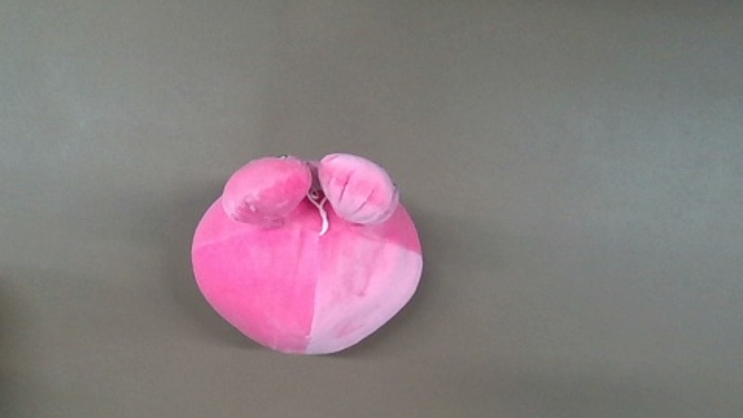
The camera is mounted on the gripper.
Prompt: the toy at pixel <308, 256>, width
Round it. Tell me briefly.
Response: The toy at pixel <308, 256>: about 18 cm.

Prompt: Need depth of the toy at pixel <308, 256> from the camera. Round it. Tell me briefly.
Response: Estimated at 41 cm.

